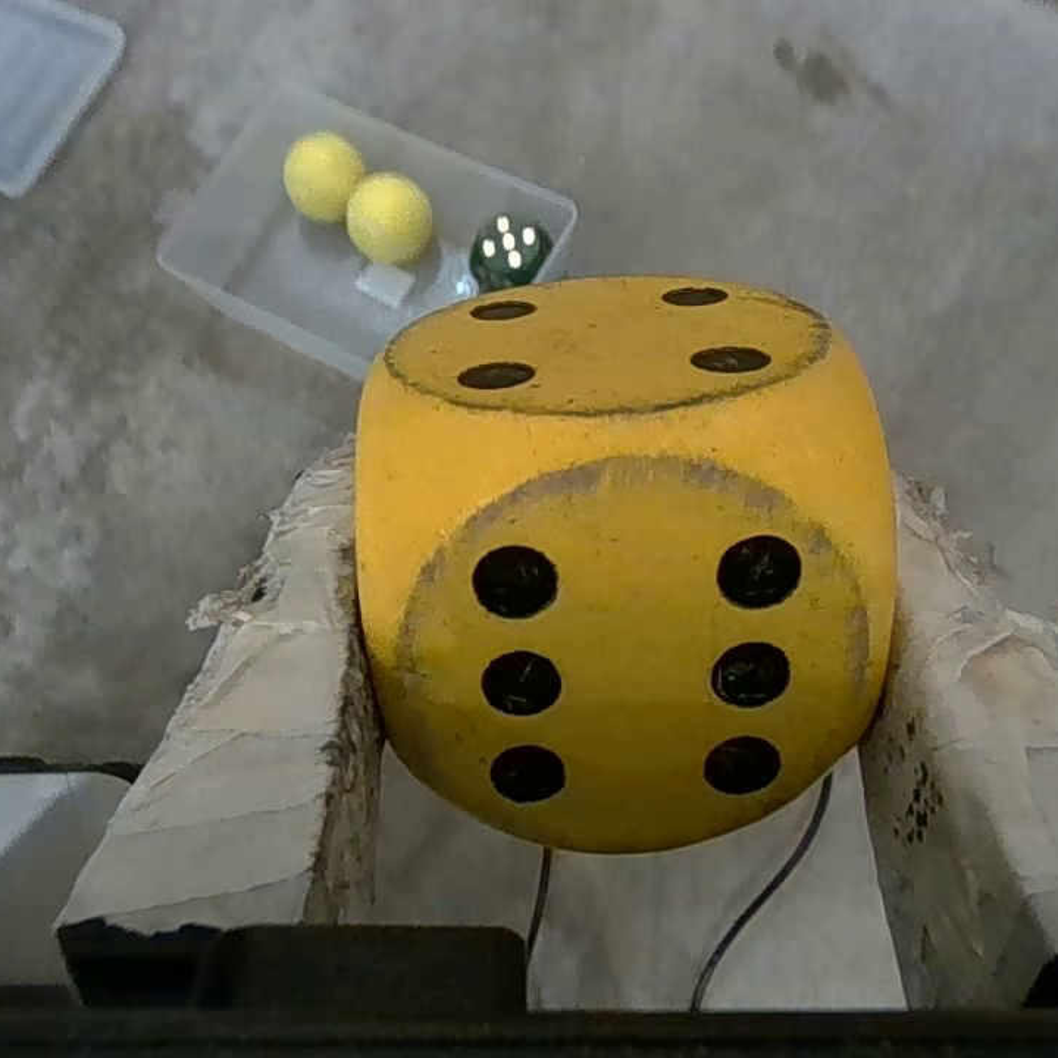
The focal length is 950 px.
### To shift a digital zoom from framing the green die located at (509, 247) to framing the tennis ball, which horizontal direction must the view pan in the image, left or right?
Left

### Which object has less sideways clearance from the picture's left border, the green die located at (509, 247) or the tennis ball?
The tennis ball

